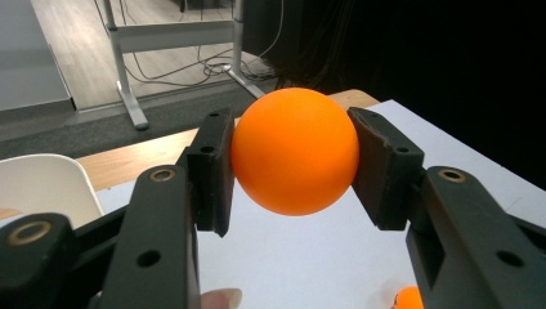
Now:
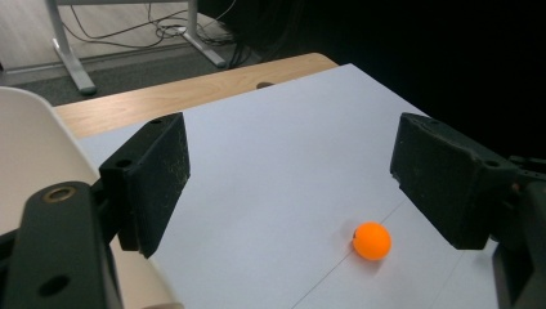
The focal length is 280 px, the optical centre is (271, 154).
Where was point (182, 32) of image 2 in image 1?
[227, 70]
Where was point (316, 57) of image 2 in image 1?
[354, 93]
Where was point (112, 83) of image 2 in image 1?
[163, 118]
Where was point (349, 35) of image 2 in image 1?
[391, 66]
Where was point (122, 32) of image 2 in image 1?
[175, 72]
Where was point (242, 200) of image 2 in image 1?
[272, 251]
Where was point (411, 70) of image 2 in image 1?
[462, 100]
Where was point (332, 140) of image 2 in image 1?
hidden
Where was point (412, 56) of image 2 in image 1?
[462, 85]
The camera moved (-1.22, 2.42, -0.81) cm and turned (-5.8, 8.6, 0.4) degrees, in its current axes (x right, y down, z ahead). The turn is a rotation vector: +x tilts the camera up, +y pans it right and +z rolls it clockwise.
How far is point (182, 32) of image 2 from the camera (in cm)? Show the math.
In image 1: (227, 70)
Lens distortion: small
With the camera's turn undone = (227, 70) rotated by (5.8, -8.6, -0.4) degrees = (179, 35)
Disparity in x = 179 − 182 = -3 px, too small to triangulate
Estimated depth ≈ 204.5 cm
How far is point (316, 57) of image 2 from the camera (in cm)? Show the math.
In image 1: (354, 93)
Lens distortion: small
With the camera's turn undone = (354, 93) rotated by (5.8, -8.6, -0.4) degrees = (311, 65)
Disparity in y = 65 − 57 = 8 px, too small to triangulate
Estimated depth ≈ 72.6 cm
